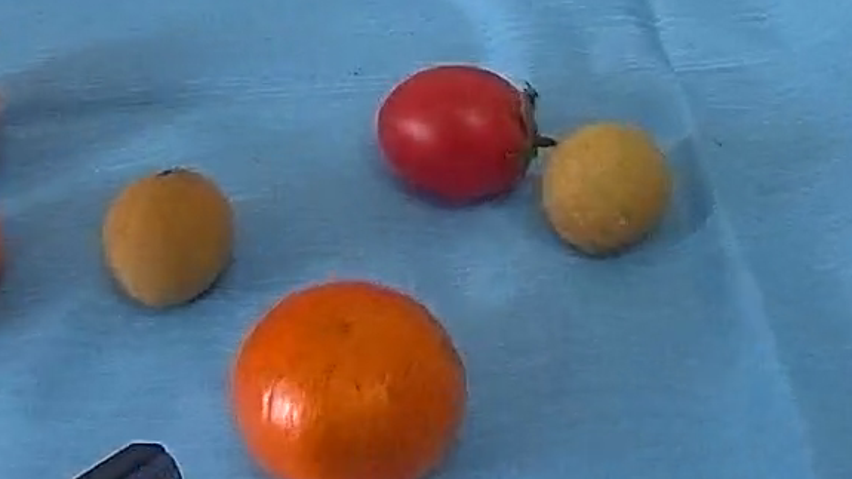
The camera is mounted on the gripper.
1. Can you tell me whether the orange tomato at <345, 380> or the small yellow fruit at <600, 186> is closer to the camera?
orange tomato
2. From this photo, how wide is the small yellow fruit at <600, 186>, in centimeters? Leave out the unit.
2.7
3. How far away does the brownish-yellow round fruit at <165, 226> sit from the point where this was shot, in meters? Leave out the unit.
0.208
